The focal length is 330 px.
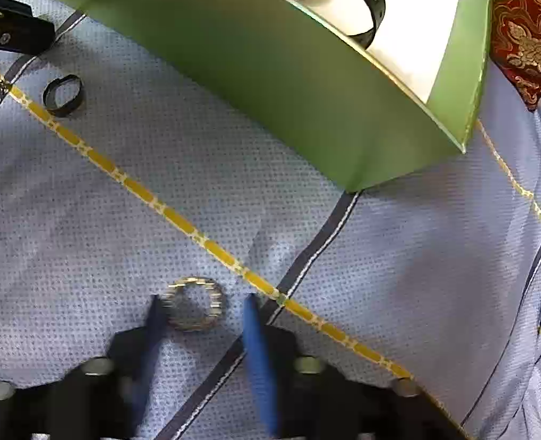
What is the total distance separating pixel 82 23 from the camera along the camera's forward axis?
14.1 cm

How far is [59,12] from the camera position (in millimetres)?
138

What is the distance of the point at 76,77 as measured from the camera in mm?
135

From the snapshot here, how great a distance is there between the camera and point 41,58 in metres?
0.131

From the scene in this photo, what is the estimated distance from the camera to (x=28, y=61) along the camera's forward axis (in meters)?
0.128

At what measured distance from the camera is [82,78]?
5.33 inches

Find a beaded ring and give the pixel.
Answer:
[195,302]
